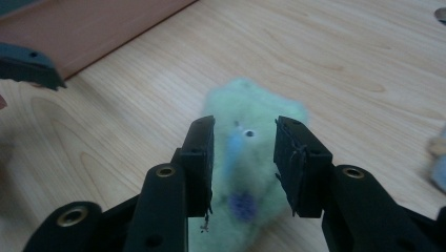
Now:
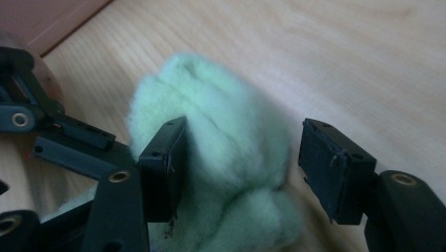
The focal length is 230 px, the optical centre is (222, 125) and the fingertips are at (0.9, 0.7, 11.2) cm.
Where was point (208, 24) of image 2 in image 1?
[222, 66]
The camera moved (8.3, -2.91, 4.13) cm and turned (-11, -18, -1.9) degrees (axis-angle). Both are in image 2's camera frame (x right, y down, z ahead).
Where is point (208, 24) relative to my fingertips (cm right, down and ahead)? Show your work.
Match in image 1: (222, 66)
Lens distortion: small
Corrected for the turn = (222, 66) rotated by (11, 18, 1.9) degrees = (303, 12)
Shift in x = 303 - 208 = 95 px
Pixels from centre = 303 - 222 = 81 px
Depth = (focal length * move right - pixels from centre * move ahead) / shift = (230 * 8.3 - 81 * 4.13) / 95 = (1909 - 334.53) / 95 = 1574.47 / 95 = 16.6 cm
Right of the camera = (x - centre x) * depth / focal length = (208 - 222) * 16.6 / 230 = -1.0 cm
Down from the camera = (y - centre y) * depth / focal length = (24 - 125) * 16.6 / 230 = -7.3 cm
Offset = (right, down, depth) - fingertips = (-1.0, -7.3, 16.6) - (0.9, 0.7, 11.2) = (-1.9, -8.0, 5.4) cm
Between the fingers? no
